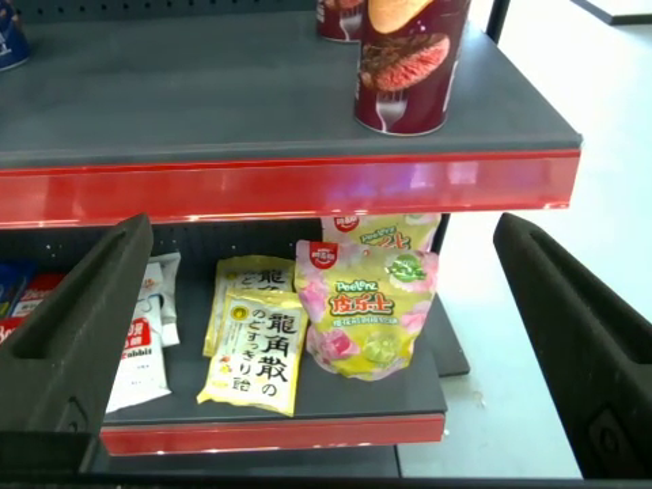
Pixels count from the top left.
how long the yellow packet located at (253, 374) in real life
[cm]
17.5
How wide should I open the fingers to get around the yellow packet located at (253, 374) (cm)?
11.9
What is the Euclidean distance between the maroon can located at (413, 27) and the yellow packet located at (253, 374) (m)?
0.489
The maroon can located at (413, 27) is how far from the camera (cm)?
24.5
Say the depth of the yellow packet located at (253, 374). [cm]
61.6
